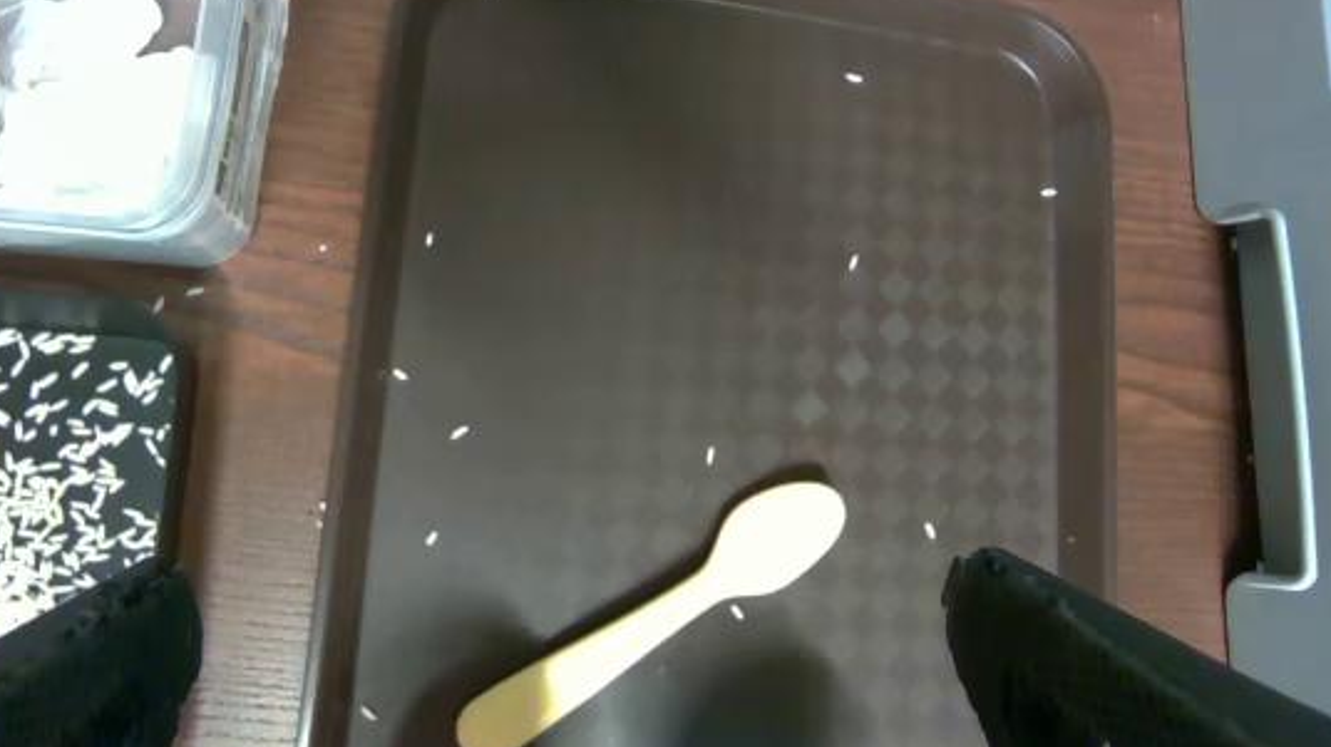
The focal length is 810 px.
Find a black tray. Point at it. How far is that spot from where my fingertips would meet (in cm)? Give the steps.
Where the fingertips would meet: at (559, 596), depth ≈ 9.5 cm
Black tray: at (746, 162), depth ≈ 32.7 cm
Forward = object depth − fingertip depth = 32.7 − 9.5 = 23.2 cm
Right of the fingertips ≈ 7.3 cm
Down from the fingertips ≈ -9.4 cm
Distance = √(forward² + right² + down²) = √(23.2² + 7.3² + (-9.4)²) = 26.1 cm
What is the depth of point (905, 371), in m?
0.325
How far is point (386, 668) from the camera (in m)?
0.282
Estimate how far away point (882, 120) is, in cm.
33.8
